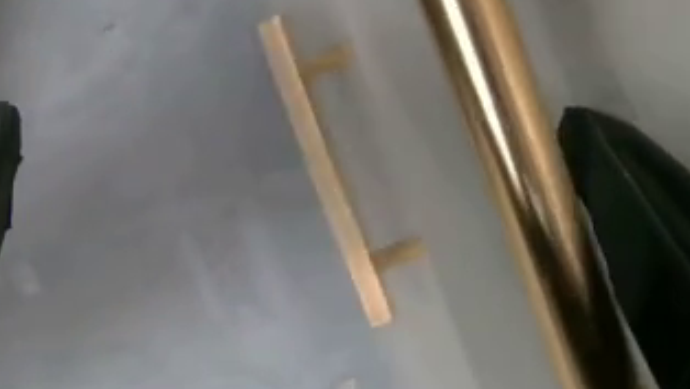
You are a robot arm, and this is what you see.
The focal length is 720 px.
the point at (236,7) depth from viewpoint ... 52.9 centimetres.
the point at (288,240) camera range ... 54.6 centimetres.
viewer distance to the point at (99,269) ... 50.8 centimetres.
the point at (82,154) distance from lens ... 50.1 centimetres.
camera-to-point at (238,321) distance ... 53.8 centimetres.
